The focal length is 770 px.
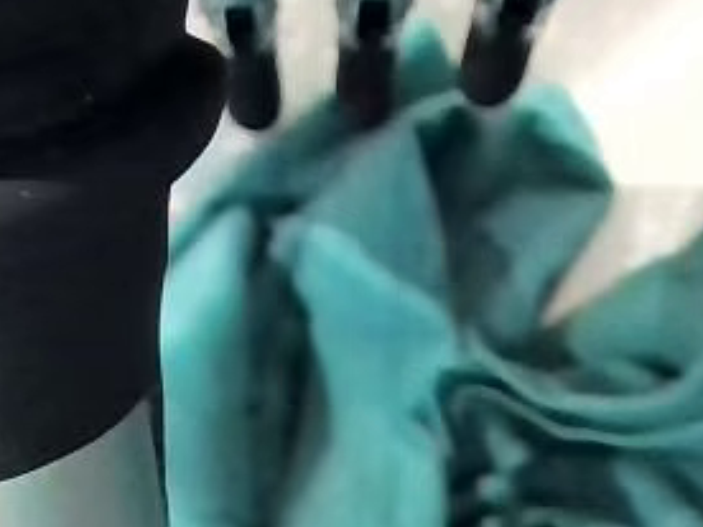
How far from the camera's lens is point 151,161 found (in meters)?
0.061

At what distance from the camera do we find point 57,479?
68mm

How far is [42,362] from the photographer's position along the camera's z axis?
63mm

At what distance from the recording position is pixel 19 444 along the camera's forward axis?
2.59 inches
